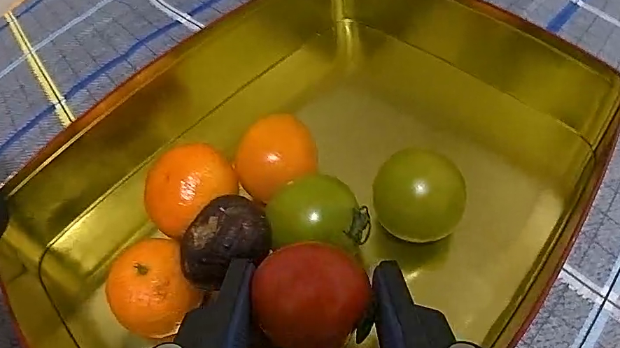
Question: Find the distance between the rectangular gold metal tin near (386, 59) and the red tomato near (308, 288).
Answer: approx 168 mm

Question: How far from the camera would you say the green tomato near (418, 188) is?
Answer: The green tomato near (418, 188) sits about 149 mm away.

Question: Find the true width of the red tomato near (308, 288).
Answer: Around 29 mm, I'd say.

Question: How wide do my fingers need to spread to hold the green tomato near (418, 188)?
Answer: Around 35 mm, I'd say.

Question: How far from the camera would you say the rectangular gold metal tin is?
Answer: Estimated at 236 mm.

